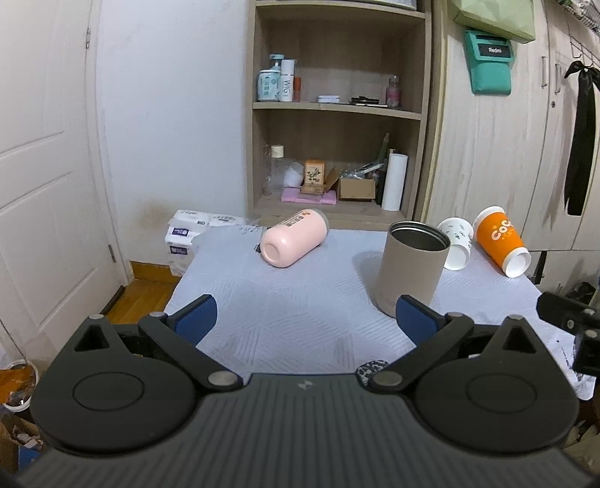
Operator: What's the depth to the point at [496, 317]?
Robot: approx. 12 in
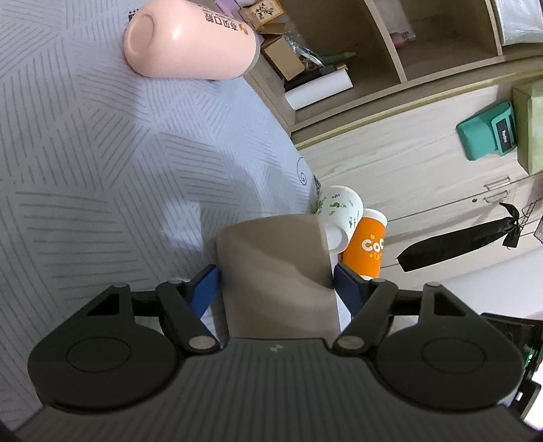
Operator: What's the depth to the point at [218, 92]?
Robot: approx. 9 in
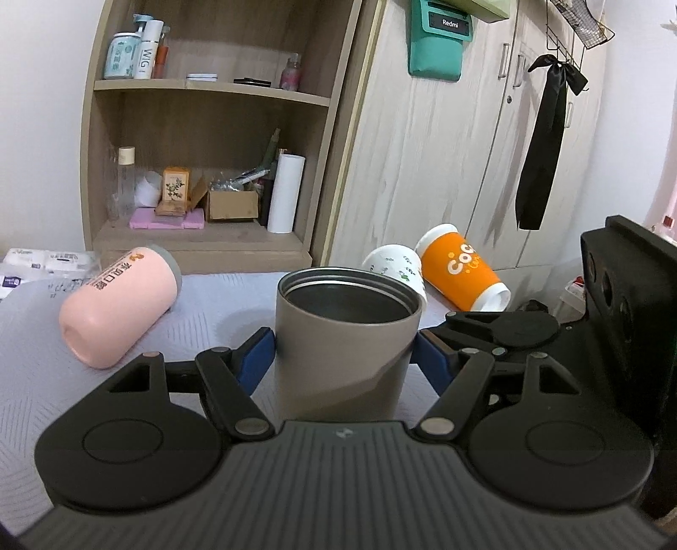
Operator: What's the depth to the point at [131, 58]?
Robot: approx. 15 in
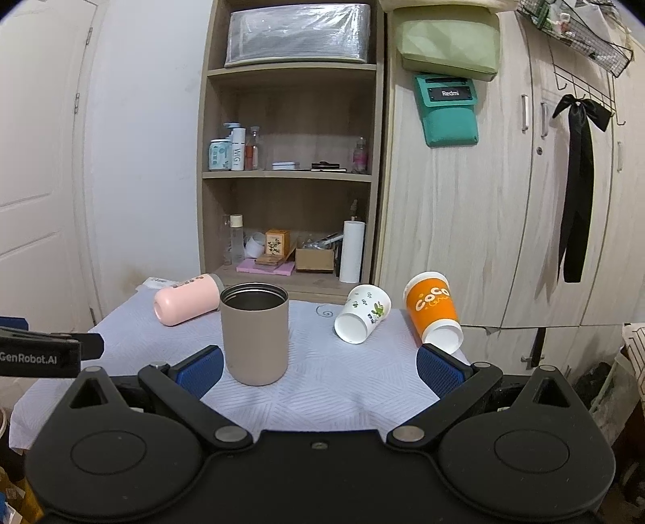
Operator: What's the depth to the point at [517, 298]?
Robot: approx. 28 in
